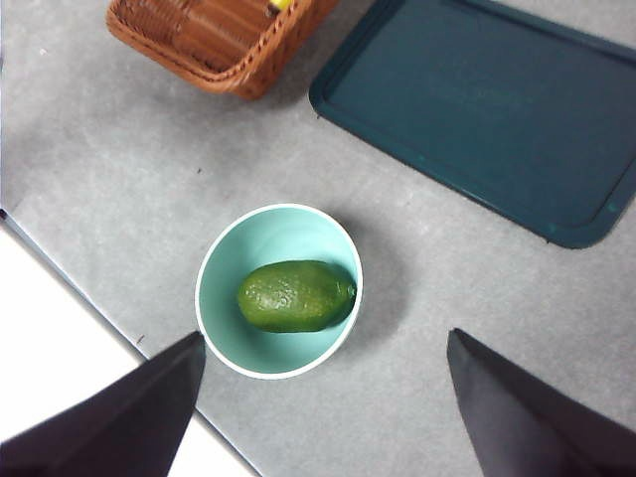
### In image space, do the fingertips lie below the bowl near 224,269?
yes

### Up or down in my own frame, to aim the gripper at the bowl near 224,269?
down

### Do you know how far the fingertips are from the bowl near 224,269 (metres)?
0.223

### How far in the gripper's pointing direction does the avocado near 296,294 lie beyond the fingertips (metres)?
0.162

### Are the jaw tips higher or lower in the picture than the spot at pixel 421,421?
higher

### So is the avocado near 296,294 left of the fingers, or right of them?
left

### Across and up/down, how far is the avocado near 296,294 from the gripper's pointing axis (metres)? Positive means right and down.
-0.020, 0.073

